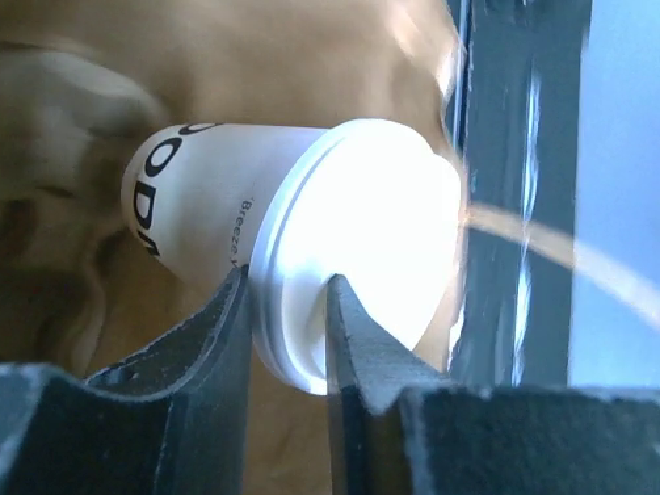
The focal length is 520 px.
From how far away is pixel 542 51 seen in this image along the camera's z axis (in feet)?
1.52

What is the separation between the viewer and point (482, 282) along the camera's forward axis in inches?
17.64

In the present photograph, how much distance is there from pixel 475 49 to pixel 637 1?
186 millimetres

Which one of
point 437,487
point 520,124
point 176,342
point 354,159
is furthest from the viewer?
point 520,124

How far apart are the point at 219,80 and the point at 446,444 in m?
0.32

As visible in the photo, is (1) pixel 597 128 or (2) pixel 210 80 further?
(1) pixel 597 128

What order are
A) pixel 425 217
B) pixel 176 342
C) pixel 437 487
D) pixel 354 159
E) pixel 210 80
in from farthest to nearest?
pixel 210 80 > pixel 425 217 > pixel 354 159 > pixel 176 342 > pixel 437 487

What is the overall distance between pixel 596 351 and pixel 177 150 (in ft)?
1.42

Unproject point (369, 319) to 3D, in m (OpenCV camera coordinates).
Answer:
(0.008, 0.015, 0.108)

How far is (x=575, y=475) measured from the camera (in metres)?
0.03

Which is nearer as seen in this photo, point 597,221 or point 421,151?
point 421,151

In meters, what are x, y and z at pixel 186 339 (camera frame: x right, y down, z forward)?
(-0.026, 0.017, 0.095)

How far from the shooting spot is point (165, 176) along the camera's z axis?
18.7 centimetres

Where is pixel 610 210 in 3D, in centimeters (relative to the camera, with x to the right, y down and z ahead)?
(26.1, -3.4, 48.1)

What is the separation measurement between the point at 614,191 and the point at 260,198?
44.2 cm

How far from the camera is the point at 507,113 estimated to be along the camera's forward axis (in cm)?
45.6

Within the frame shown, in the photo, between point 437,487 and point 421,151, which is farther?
point 421,151

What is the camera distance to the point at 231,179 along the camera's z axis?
0.16 metres

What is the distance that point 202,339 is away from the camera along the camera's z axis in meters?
0.10

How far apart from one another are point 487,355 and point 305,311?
0.35 metres

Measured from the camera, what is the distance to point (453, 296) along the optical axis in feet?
1.45

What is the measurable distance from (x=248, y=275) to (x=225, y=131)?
0.246 feet

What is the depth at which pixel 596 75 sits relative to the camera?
1.574ft
